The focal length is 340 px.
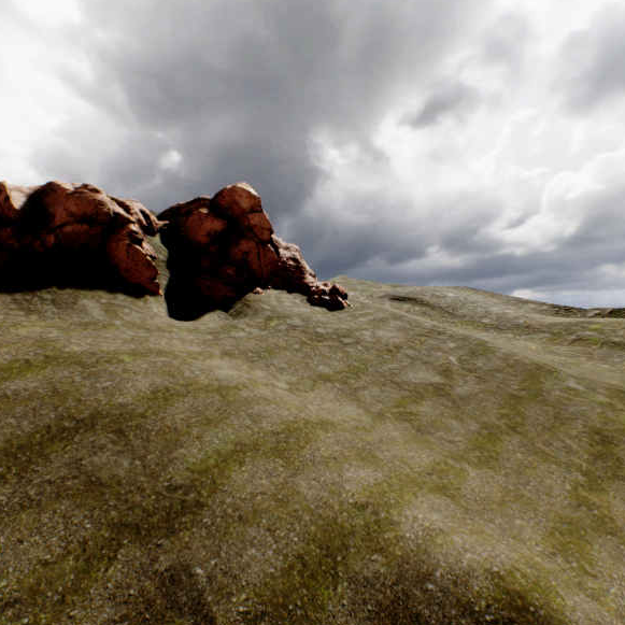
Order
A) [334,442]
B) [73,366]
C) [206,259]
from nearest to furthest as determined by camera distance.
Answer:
[334,442] < [73,366] < [206,259]

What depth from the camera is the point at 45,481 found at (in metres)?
7.84

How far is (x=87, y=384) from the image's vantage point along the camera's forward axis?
10547 mm

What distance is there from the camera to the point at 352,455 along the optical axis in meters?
9.76

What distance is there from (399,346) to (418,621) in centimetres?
1455

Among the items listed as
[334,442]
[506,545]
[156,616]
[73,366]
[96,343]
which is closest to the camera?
[156,616]

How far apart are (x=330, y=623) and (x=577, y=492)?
29.8ft

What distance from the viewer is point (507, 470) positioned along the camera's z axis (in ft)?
36.1

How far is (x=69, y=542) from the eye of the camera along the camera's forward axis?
6.87m

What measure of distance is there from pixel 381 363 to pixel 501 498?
872 centimetres

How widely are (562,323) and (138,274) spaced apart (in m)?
37.5

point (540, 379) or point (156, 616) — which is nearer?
point (156, 616)

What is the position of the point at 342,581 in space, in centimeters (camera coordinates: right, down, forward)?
(58, 517, 646)

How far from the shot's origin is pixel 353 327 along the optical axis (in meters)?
21.7

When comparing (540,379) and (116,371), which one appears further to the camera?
(540,379)

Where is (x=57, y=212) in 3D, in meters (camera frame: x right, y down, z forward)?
(-12.72, -4.96, 17.71)

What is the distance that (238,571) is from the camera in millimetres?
6418

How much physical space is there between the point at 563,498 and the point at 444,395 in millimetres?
5796

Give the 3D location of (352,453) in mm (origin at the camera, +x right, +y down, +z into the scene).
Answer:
(1169, 4116, 9877)

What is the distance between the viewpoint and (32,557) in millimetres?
6600

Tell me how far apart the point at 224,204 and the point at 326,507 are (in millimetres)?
23990

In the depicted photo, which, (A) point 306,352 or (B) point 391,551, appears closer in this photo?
(B) point 391,551

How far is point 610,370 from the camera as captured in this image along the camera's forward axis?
2218cm
